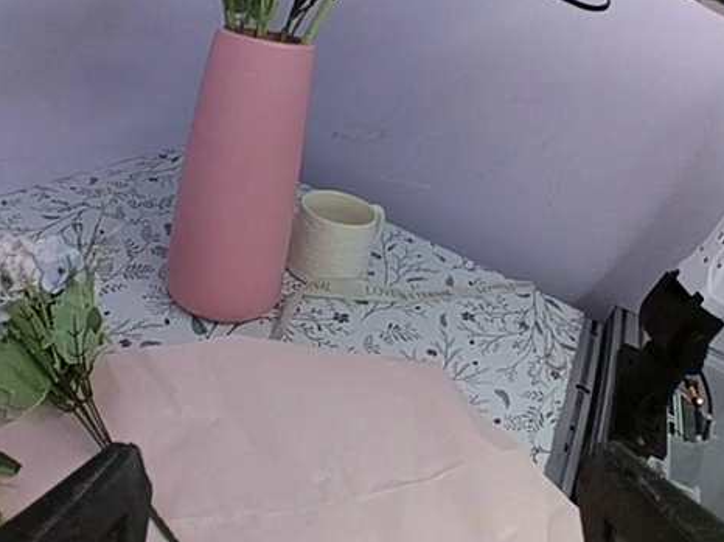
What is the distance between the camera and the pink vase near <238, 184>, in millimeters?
439mm or so.

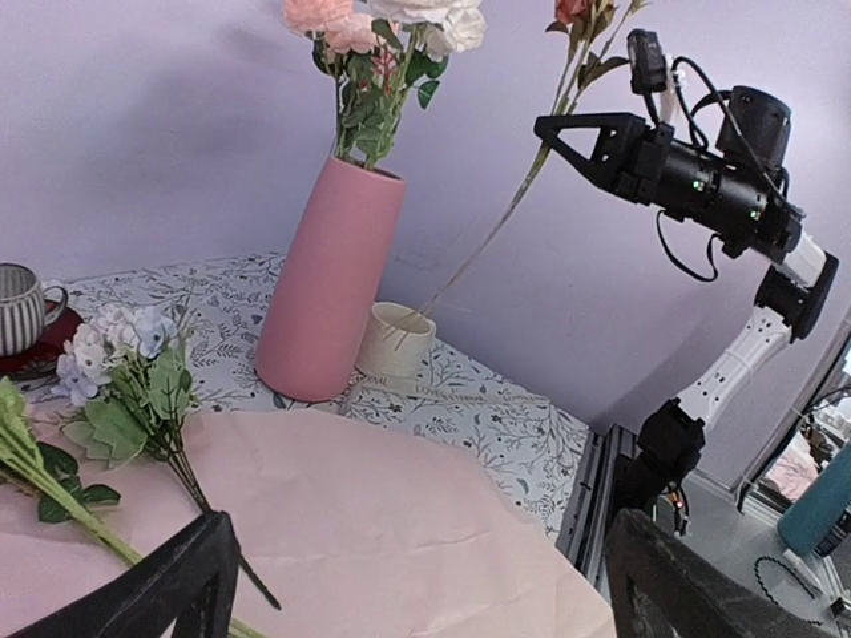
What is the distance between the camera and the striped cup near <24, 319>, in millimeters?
333mm or so.

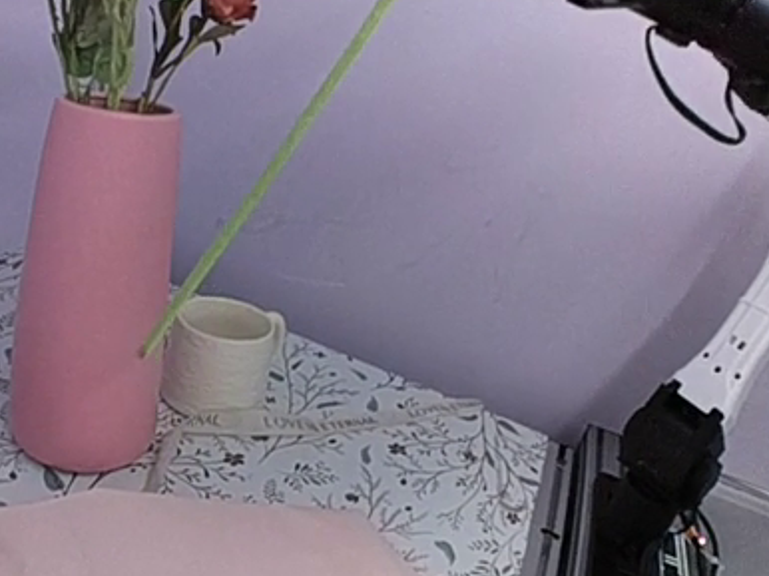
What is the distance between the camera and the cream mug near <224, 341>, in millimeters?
568mm or so.

